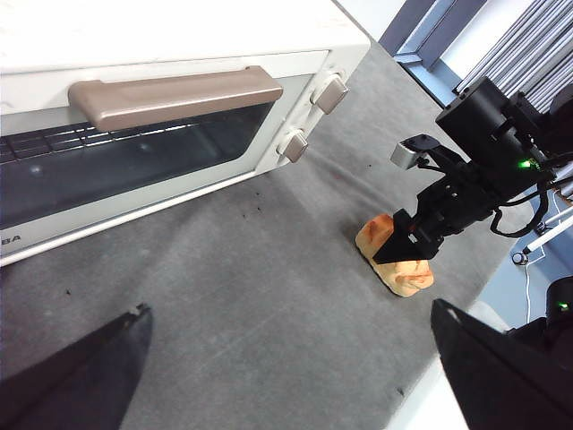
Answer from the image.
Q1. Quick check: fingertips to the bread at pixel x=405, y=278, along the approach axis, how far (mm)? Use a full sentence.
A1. To be level with the bread at pixel x=405, y=278, the gripper must still advance 317 mm.

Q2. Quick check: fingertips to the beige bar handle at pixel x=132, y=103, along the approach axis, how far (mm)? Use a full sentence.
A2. To be level with the beige bar handle at pixel x=132, y=103, the gripper must still advance 106 mm.

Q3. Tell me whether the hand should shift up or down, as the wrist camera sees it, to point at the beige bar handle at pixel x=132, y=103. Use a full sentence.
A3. For the jaws to point directly at the beige bar handle at pixel x=132, y=103, the camera frame direction is up.

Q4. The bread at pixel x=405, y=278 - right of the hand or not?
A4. Yep.

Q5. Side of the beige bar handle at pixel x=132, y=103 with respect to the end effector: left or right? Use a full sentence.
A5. For alignment with the beige bar handle at pixel x=132, y=103, the direction of travel is left.

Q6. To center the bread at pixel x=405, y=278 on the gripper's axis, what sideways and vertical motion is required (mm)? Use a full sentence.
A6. In the gripper frame, pointing the fingers straight at the bread at pixel x=405, y=278 calls for a shift of 130 mm right and 165 mm down.

